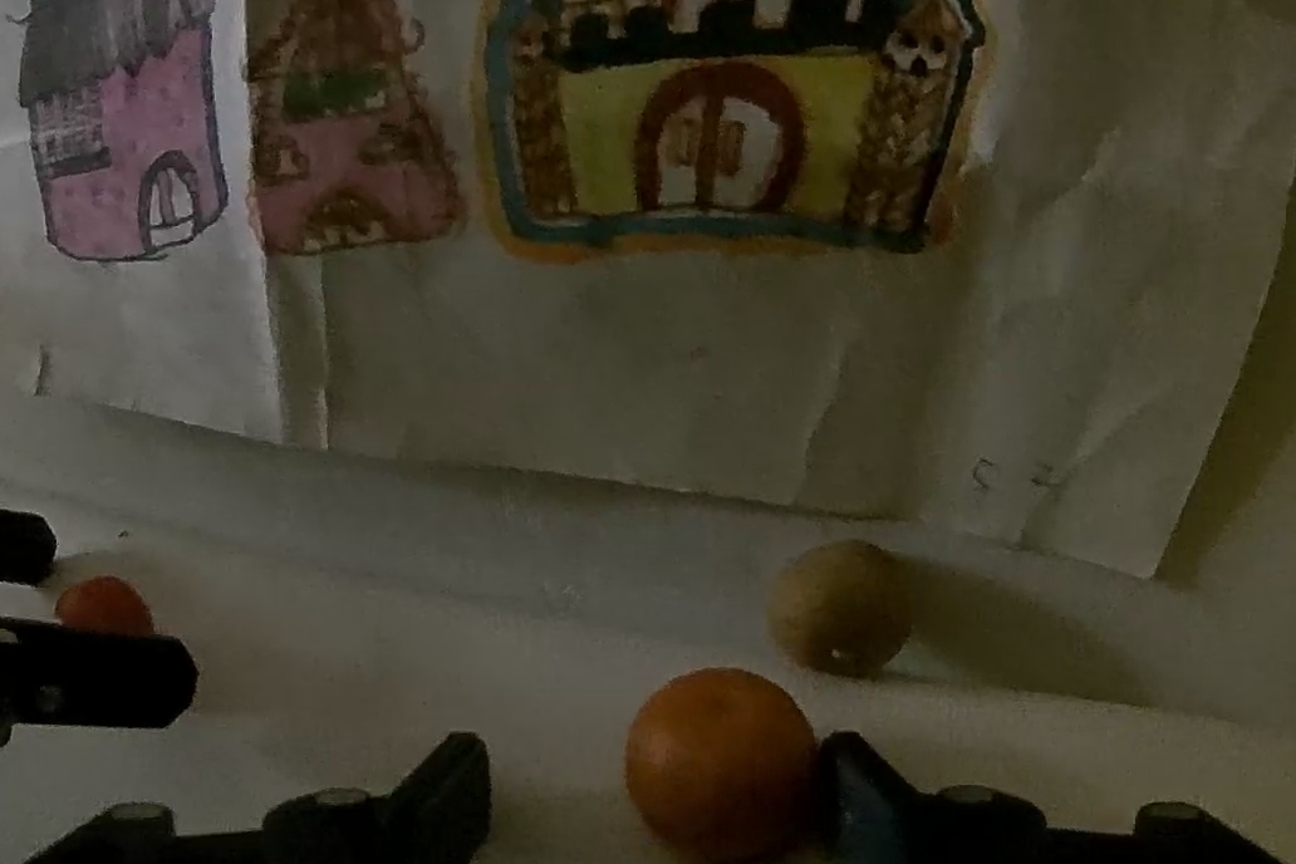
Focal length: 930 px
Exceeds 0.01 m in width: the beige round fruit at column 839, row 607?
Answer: Yep
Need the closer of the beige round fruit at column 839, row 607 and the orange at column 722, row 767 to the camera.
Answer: The orange
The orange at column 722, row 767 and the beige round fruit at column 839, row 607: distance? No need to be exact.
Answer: 2 in
